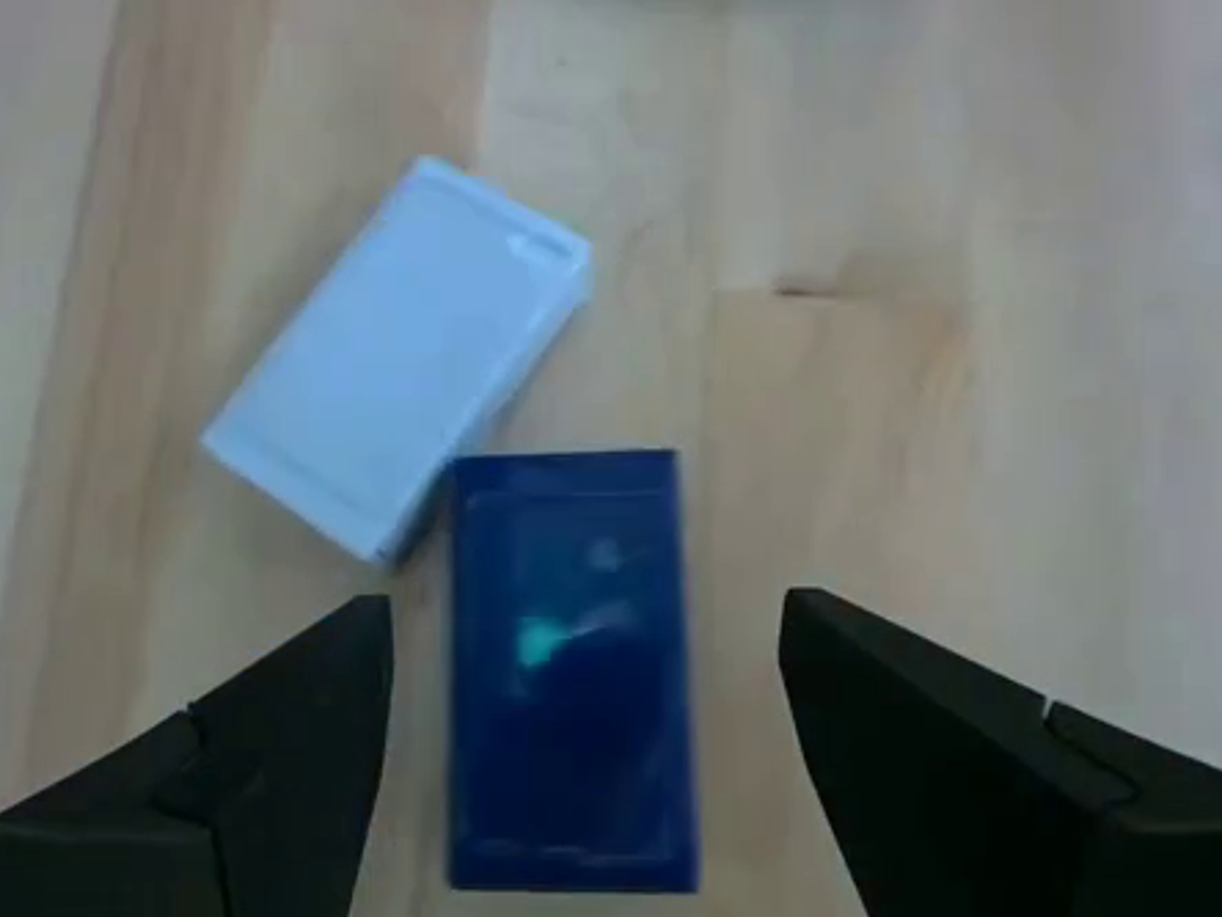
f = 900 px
Left or right: which direction should I push the white block located at (422, 331) to widen its gap from the photo's centre line?
Left
To spot the white block located at (422, 331) near the end of an edge-to-edge sweep of the photo, should the sweep begin at the left or right edge?
Right
